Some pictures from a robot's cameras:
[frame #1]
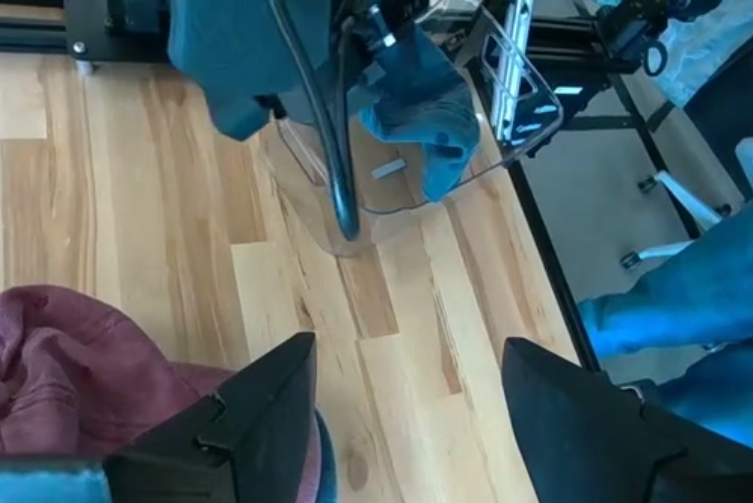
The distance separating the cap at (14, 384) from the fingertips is 25.7 cm.
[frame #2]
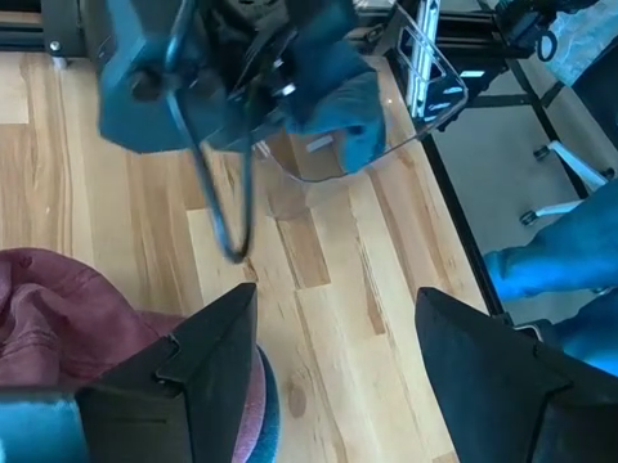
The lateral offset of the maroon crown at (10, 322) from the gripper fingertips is 20.3 cm left.
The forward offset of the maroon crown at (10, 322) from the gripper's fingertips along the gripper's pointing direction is 13.4 cm.
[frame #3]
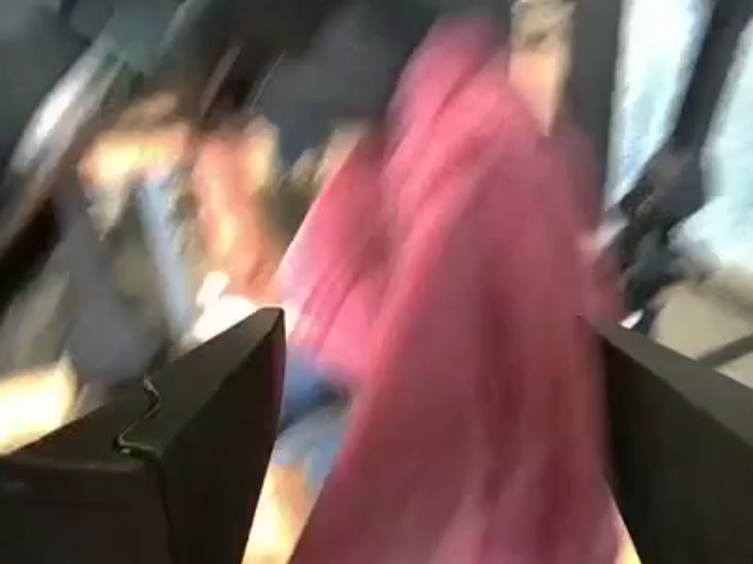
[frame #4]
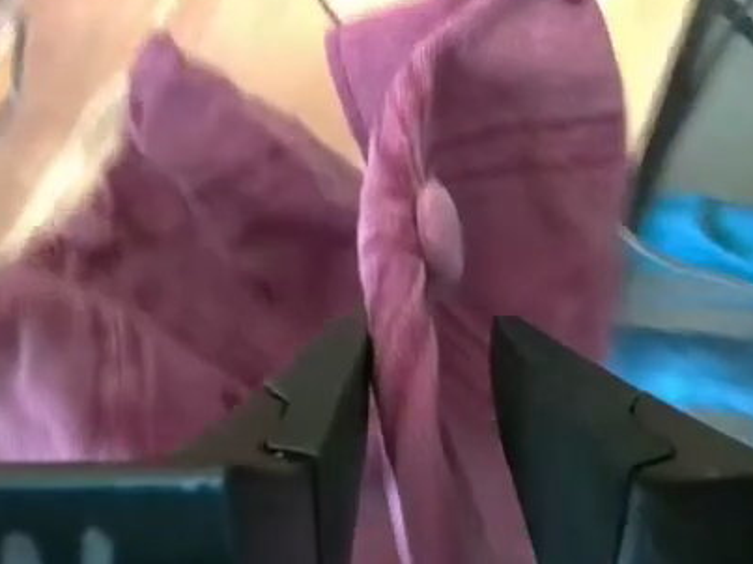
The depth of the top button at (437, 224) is 10.3 cm.
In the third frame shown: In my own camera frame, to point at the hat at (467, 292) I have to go up.
